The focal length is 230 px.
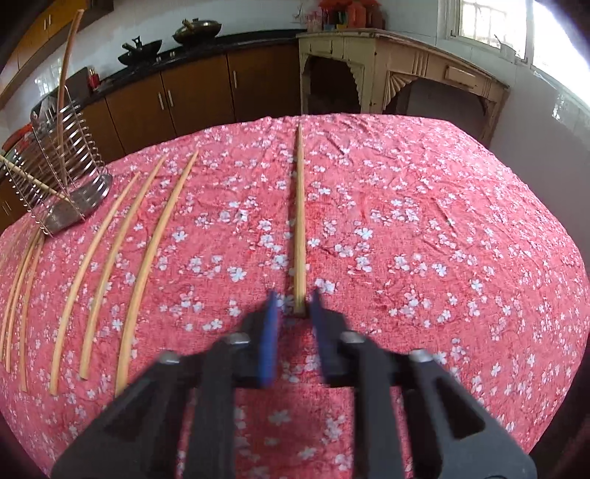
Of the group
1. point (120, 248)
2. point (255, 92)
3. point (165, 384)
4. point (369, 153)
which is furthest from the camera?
point (255, 92)

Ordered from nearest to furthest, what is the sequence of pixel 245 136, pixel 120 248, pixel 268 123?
1. pixel 120 248
2. pixel 245 136
3. pixel 268 123

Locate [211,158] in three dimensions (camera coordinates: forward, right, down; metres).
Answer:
(0.237, -0.096, -0.094)

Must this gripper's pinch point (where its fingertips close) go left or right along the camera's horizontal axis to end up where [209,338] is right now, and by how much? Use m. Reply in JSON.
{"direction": "left", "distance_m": 0.049}

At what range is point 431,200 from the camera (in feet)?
0.613

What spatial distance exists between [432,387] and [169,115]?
4.726ft

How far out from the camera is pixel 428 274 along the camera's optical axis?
5.38 inches

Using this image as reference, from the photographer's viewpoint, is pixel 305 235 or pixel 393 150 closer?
pixel 305 235

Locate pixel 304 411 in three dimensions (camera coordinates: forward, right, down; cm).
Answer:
(8.8, 0.5, 8.4)

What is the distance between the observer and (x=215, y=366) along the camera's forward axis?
0.062m

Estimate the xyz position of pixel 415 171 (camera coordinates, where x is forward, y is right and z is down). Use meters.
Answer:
(0.221, 0.137, -0.078)

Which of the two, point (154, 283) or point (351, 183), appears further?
point (351, 183)

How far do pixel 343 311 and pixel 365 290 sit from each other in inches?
0.80

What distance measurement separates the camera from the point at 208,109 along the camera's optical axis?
3.518ft

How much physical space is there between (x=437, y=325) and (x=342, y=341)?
0.081m

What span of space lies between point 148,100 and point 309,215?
1.326 meters

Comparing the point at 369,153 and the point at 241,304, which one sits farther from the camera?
the point at 369,153

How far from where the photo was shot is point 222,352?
0.069 meters

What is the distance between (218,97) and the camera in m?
1.036

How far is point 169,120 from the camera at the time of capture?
40.59 inches

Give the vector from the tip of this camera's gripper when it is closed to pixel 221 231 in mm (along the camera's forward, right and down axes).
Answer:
(35, -56, -43)

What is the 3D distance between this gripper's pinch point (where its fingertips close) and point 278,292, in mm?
12

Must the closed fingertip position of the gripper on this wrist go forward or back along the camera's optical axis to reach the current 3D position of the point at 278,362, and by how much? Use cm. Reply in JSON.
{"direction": "back", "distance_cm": 2.4}

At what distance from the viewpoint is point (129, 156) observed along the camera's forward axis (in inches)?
10.65

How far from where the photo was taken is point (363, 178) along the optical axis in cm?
20.9

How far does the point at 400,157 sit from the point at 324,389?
0.253 meters

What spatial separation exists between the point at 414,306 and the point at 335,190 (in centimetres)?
11.8
